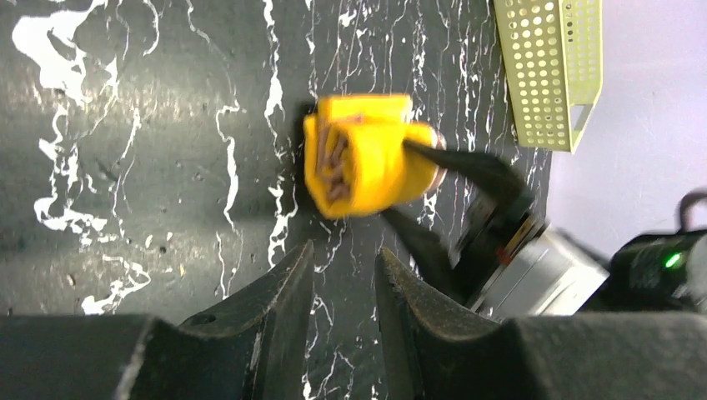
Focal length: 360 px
<question>Tell me the distance between the camera and the yellow towel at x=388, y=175. Round it. Reply in plain English.</question>
<answer>Approximately 27 centimeters.</answer>
<question>How far across, left or right, is the yellow towel from the jaws? Round it. Reply in plain English.</question>
<answer>3 centimeters right, more or less.</answer>
